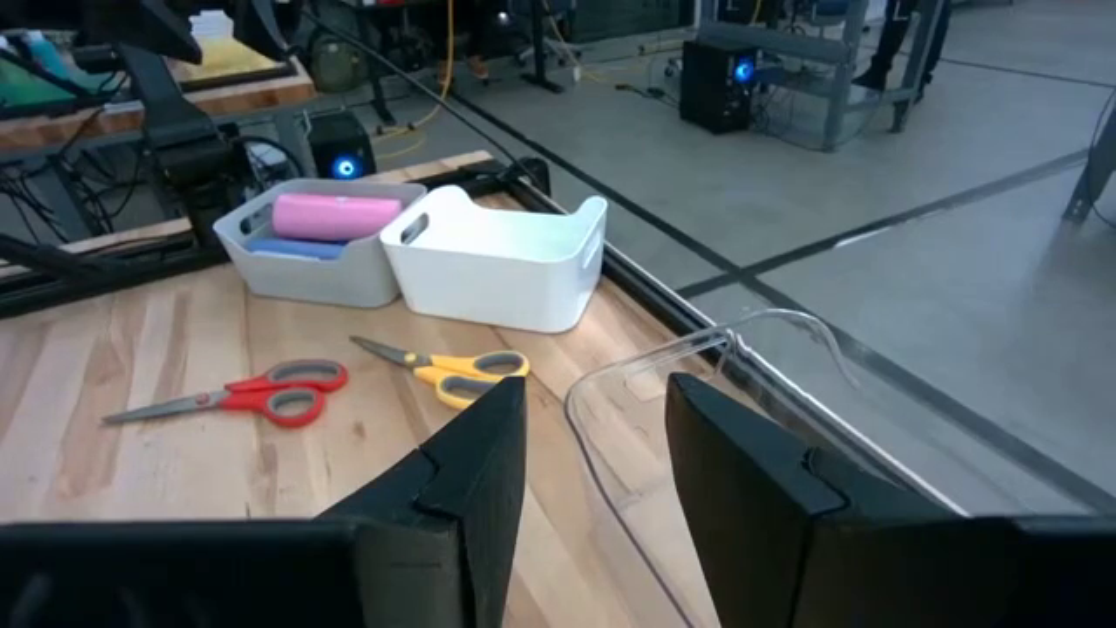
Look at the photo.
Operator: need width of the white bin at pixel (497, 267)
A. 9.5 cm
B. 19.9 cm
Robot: B
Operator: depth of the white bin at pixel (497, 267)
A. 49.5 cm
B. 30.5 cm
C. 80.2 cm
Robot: A
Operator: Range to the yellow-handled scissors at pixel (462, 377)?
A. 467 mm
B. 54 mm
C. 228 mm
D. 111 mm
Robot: A
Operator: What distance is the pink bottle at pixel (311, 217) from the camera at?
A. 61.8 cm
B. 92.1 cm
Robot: A
